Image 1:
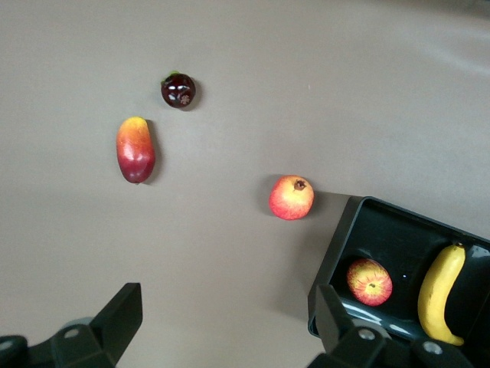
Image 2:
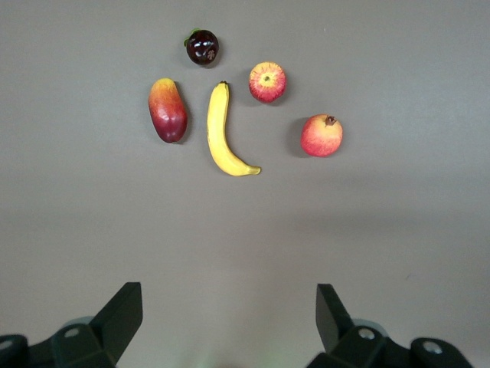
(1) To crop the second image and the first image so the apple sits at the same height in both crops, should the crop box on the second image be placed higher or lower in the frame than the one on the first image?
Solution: higher
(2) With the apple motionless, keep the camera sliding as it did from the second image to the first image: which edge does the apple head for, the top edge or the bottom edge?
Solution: the bottom edge
